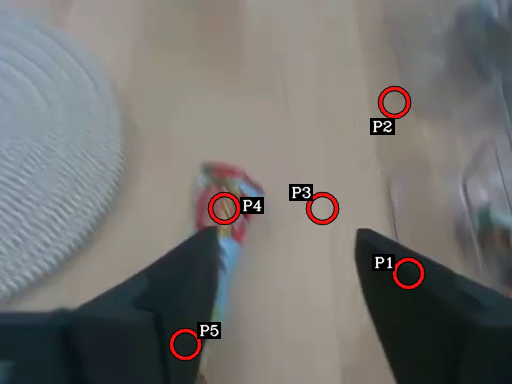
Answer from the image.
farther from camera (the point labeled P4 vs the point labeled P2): the point labeled P2
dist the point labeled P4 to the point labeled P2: 184 mm
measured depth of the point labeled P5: 73 mm
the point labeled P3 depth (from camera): 240 mm
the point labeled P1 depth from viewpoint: 76 mm
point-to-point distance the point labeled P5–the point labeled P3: 180 mm
